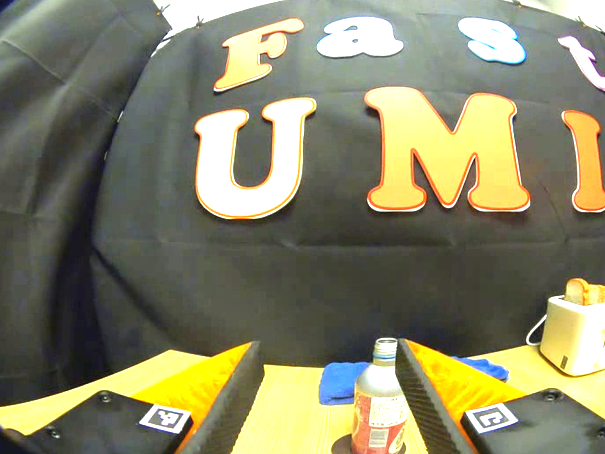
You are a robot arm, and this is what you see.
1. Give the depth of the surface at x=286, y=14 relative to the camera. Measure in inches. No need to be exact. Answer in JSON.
{"value_in": 28}
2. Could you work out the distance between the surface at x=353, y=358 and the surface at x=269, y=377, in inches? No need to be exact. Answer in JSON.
{"value_in": 7}
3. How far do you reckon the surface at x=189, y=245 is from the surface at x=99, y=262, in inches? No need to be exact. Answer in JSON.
{"value_in": 13}
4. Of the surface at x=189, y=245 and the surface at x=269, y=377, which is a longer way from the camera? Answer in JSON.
{"value": "surface at x=189, y=245"}
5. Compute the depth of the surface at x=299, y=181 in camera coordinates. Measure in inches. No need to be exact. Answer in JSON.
{"value_in": 21}
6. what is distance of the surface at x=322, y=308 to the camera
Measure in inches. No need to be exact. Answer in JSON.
{"value_in": 21}
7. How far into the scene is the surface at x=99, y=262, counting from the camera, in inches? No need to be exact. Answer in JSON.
{"value_in": 24}
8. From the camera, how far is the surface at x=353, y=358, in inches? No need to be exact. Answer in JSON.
{"value_in": 20}
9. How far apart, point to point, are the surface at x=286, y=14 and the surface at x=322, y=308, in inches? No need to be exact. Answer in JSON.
{"value_in": 41}
